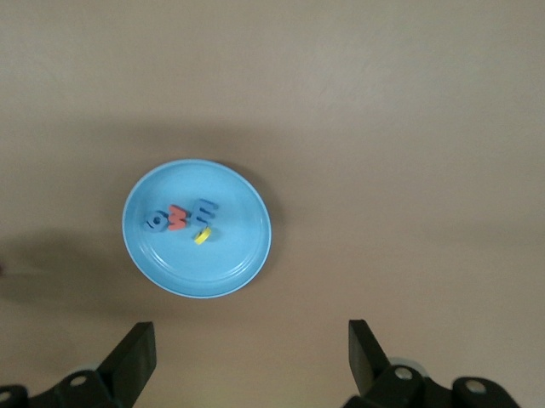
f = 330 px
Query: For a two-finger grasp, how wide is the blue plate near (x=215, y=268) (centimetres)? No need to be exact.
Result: around 20 centimetres
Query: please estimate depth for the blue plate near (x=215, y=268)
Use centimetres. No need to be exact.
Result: around 47 centimetres
